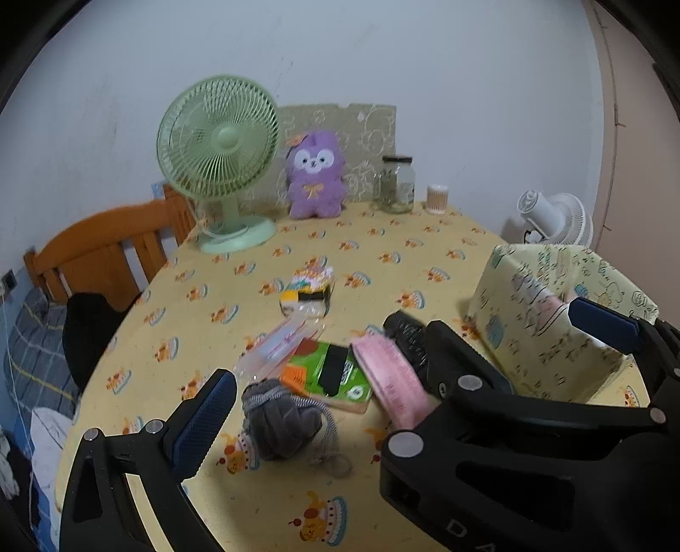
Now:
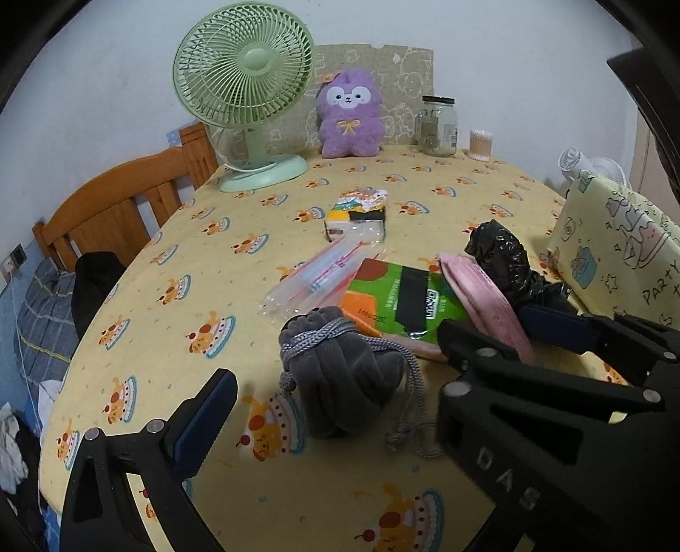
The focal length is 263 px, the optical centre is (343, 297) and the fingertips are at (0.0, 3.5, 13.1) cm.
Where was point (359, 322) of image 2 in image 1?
[293, 386]
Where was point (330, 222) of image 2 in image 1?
[283, 302]
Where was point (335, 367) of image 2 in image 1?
[273, 417]
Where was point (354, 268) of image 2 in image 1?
[296, 345]
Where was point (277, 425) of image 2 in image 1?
[242, 451]
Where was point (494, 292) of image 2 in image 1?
[393, 366]
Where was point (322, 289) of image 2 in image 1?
[273, 361]
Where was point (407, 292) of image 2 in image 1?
[330, 364]
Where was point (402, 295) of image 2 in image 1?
[326, 366]
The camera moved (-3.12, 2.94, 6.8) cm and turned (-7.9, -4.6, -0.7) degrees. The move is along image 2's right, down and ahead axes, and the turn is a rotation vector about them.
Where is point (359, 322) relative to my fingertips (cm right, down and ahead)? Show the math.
Match in image 1: (293, 386)
Lens distortion: small
Without the rotation = (293, 386) rotated by (7.9, 4.6, 0.7) degrees = (315, 346)
Shift in x = 315 - 359 = -44 px
Pixels from centre = 315 - 343 = -28 px
Depth = (focal length * move right - pixels from centre * move ahead) / shift = (263 * (-3.12) - (-28) * 6.8) / (-44) = (-820.56 - (-190.4)) / (-44) = -630.16 / (-44) = 14.3 cm
Right of the camera = (x - centre x) * depth / focal length = (359 - 343) * 14.3 / 263 = 0.9 cm
Down from the camera = (y - centre y) * depth / focal length = (322 - 297) * 14.3 / 263 = 1.4 cm
From the fingertips = (right, down, depth) - fingertips = (0.9, 1.4, 14.3) - (0.0, 3.5, 13.1) = (0.9, -2.1, 1.2) cm
Would the fingertips close on that exact spot? no
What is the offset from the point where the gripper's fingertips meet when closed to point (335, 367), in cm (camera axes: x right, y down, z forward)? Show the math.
Match in image 1: (273, 417)
Lens distortion: too large to triangulate
Depth by eye: about 10.5 cm
Right of the camera = (x - centre x) * depth / focal length = (335 - 343) * 10.5 / 263 = -0.3 cm
Down from the camera = (y - centre y) * depth / focal length = (367 - 297) * 10.5 / 263 = 2.8 cm
From the fingertips = (right, down, depth) - fingertips = (-0.3, 2.8, 10.5) - (0.0, 3.5, 13.1) = (-0.3, -0.7, -2.6) cm
Would the fingertips close on that exact spot? maybe
